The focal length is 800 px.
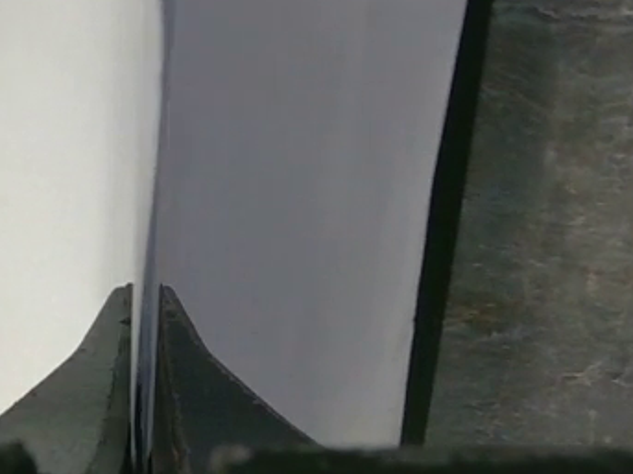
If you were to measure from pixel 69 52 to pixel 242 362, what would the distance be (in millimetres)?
81

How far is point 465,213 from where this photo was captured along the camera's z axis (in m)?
0.170

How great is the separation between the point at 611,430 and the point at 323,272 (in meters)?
0.065

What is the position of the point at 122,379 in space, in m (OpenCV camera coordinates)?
(-0.023, 0.017, 0.094)

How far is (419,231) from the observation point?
17.2 cm

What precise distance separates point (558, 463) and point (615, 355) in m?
0.144

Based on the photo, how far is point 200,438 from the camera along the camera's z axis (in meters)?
0.078

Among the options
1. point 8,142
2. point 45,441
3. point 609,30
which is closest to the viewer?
point 45,441

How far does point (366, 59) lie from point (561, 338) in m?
0.068

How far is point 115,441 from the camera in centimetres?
7.7

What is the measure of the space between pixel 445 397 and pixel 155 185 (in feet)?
0.255

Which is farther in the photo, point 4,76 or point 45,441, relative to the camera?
point 4,76

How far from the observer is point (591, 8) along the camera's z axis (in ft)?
0.517

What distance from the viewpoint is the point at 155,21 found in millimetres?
167

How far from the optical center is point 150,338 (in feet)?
0.368

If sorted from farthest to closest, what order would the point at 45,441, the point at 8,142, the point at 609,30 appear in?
1. the point at 8,142
2. the point at 609,30
3. the point at 45,441

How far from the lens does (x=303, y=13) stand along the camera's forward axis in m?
0.163

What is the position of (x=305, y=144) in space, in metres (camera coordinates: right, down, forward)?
(-0.003, -0.019, 0.171)

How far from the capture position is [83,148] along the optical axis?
0.578 ft

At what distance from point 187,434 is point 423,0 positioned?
4.29 inches

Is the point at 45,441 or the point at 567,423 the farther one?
the point at 567,423

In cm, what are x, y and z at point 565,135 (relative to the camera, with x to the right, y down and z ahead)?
(4.6, -2.0, 16.4)
